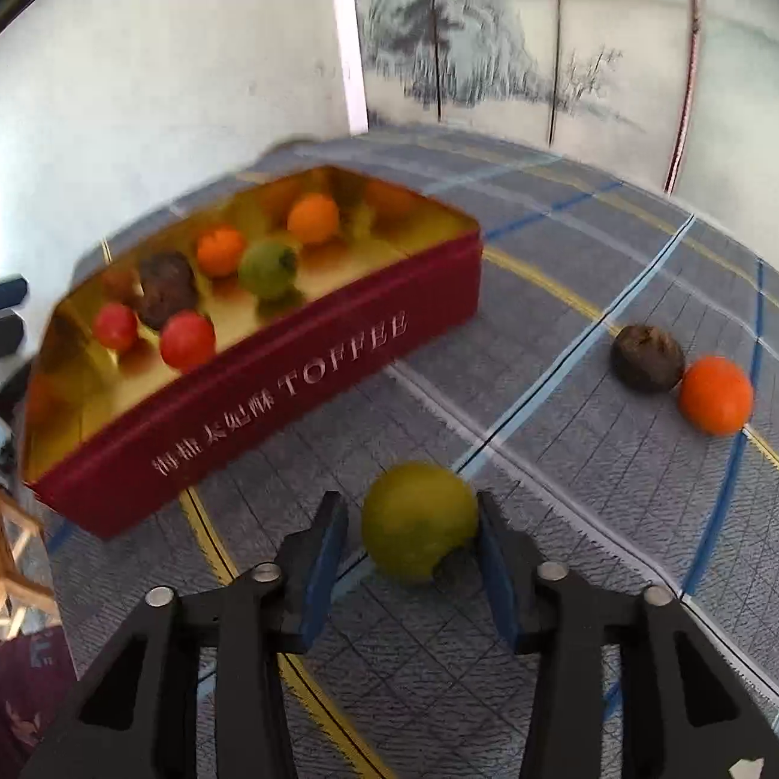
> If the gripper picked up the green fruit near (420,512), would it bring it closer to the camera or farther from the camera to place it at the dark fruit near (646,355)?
farther
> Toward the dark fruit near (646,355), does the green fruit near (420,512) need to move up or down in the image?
up
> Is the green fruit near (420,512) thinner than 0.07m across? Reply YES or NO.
YES
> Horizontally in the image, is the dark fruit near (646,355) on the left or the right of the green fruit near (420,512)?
right
